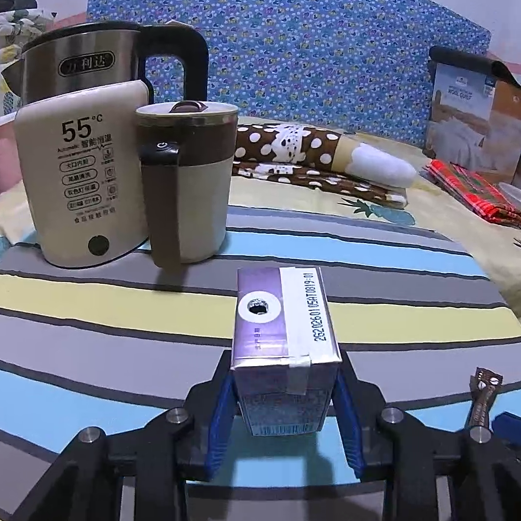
Operator: Suppose the photo fades out column by column, beginning on the left. Is the steel kettle gone before the middle of the picture?
Robot: yes
Operator: Of the two sideways gaps around the steel kettle, is the gap to the left border the larger one?
Robot: no
